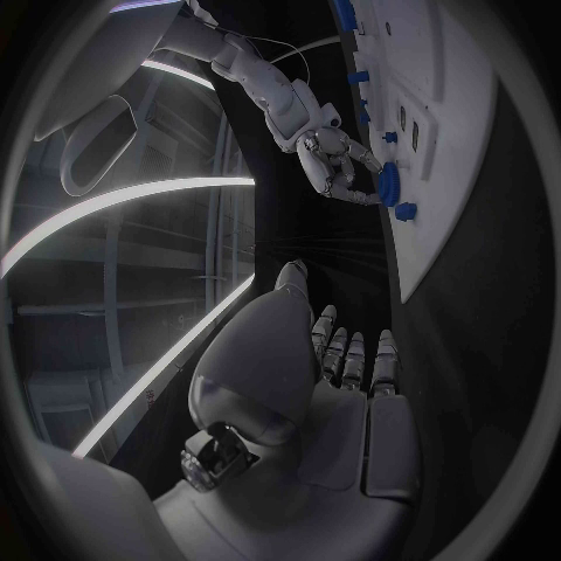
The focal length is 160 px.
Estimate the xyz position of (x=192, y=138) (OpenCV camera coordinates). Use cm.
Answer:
(-151.4, -190.5, 200.9)

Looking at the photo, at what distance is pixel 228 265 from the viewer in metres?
2.33

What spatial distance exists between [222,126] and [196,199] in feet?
4.55

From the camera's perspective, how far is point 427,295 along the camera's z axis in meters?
0.12

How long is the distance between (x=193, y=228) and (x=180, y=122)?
4.957ft

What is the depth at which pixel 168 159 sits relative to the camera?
67.97 inches

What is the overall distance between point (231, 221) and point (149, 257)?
1.32 meters

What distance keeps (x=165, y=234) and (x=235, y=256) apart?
107.3cm

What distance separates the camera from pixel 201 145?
2.19 meters

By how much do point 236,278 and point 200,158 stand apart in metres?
1.79

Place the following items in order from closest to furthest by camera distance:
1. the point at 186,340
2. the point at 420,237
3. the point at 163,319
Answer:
1. the point at 420,237
2. the point at 186,340
3. the point at 163,319

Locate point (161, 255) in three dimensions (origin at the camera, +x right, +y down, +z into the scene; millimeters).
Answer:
(-1503, -257, 1643)

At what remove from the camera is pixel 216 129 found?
2.41 meters

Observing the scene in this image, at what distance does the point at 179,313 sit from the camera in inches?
75.12

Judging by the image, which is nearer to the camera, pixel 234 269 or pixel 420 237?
pixel 420 237

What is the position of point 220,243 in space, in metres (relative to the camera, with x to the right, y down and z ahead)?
(-0.908, -0.435, 2.190)

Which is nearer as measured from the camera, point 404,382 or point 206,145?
point 404,382

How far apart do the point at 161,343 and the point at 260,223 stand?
1.84 meters

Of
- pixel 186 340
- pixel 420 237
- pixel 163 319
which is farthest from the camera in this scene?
pixel 163 319

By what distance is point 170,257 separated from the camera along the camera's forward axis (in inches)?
68.28

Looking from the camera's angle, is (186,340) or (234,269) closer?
(186,340)

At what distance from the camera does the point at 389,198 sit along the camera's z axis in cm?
17.5

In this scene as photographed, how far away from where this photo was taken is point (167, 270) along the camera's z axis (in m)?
1.75
